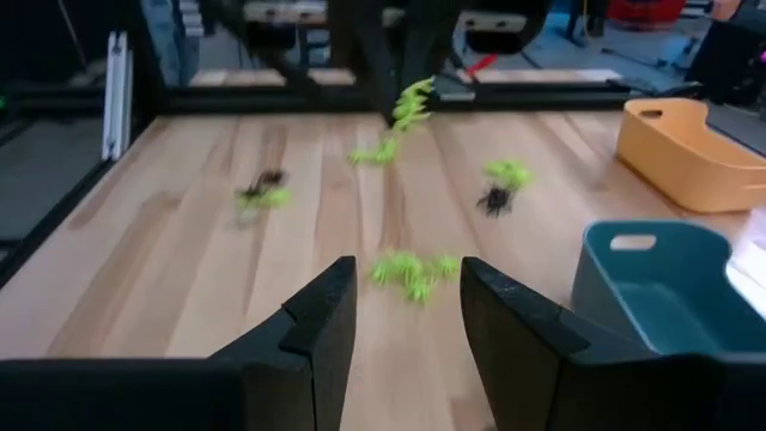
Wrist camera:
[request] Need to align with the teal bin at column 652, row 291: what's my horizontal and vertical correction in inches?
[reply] Right by 7.7 inches, down by 4.1 inches.
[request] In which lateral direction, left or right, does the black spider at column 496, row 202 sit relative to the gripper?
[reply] Right.
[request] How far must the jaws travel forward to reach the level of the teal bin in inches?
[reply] 6.2 inches.
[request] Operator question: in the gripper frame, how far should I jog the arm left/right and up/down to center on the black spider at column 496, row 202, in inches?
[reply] Right by 4.1 inches, down by 2.8 inches.
